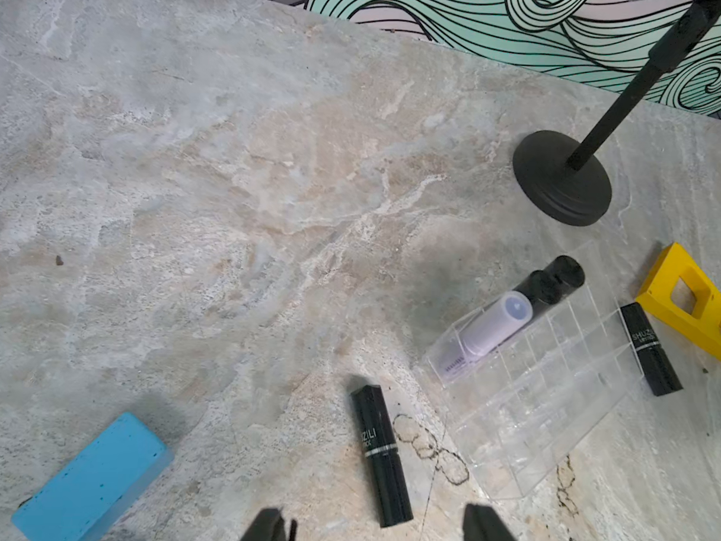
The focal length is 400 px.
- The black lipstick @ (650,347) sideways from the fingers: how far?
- Just about 0.23 meters to the right.
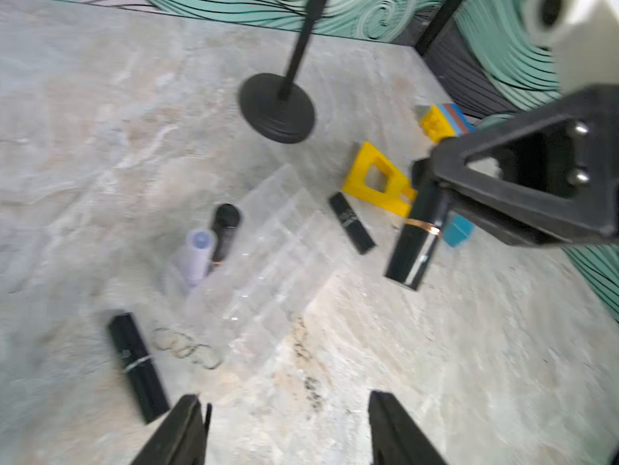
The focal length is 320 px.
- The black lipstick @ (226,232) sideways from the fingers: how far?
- Just about 0.04 meters to the left.
